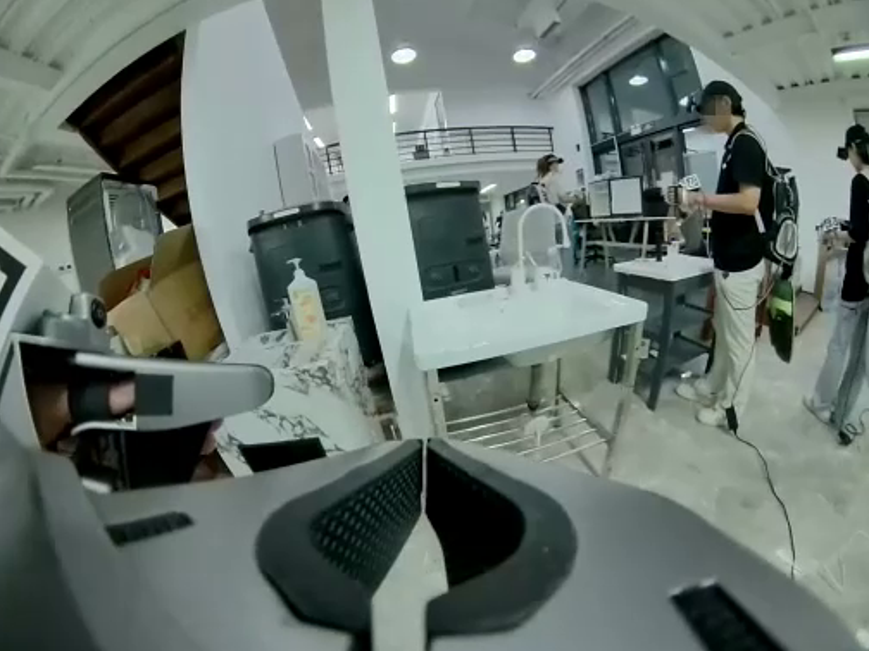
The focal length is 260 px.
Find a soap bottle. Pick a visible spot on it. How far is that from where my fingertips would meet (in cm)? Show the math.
Where the fingertips would meet: pixel (410, 438), depth ≈ 10.7 cm
Soap bottle: pixel (302, 290), depth ≈ 88.1 cm
Forward = object depth − fingertip depth = 88.1 − 10.7 = 77.4 cm
Right of the fingertips ≈ -43.9 cm
Down from the fingertips ≈ -15.0 cm
Straight-line distance = √(forward² + right² + down²) = √(77.4² + (-43.9)² + (-15.0)²) = 90.2 cm
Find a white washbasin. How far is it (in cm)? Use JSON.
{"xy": [552, 321], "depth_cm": 68.2}
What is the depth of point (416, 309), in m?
1.039
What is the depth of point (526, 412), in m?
1.068
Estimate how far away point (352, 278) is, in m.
1.327
